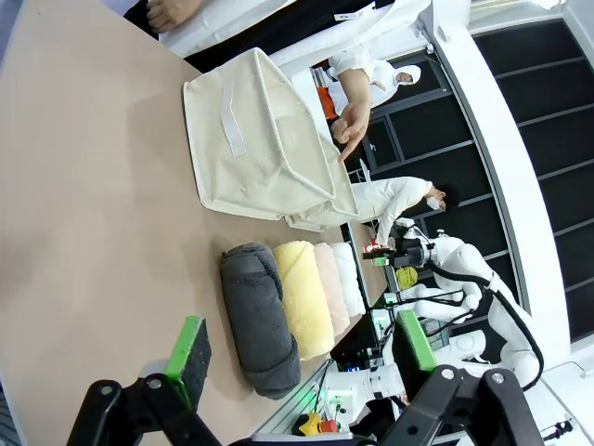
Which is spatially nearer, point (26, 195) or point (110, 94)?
point (26, 195)

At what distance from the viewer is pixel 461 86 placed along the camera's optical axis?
12.387ft

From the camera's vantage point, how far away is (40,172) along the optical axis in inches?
8.93

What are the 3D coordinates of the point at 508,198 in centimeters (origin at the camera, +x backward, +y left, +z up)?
(-360.5, -262.5, 37.1)

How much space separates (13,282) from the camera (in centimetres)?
18.1

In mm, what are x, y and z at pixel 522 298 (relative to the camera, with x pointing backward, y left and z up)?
(-3597, -2919, -906)

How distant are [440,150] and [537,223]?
1.64m

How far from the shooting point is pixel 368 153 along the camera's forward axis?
4592mm

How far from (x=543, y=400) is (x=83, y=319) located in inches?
162.21

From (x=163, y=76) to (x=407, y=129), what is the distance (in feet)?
14.54

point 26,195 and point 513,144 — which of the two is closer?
point 26,195

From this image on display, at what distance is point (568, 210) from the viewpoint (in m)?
3.29

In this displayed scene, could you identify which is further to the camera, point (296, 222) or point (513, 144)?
point (513, 144)

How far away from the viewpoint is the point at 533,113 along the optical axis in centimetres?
341.6

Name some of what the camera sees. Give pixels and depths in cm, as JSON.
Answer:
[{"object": "grey towel", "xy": [261, 316], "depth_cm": 41.4}]

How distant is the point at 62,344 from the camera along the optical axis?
0.680ft

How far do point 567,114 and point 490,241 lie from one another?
207.5 centimetres

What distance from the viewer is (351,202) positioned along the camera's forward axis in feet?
3.25
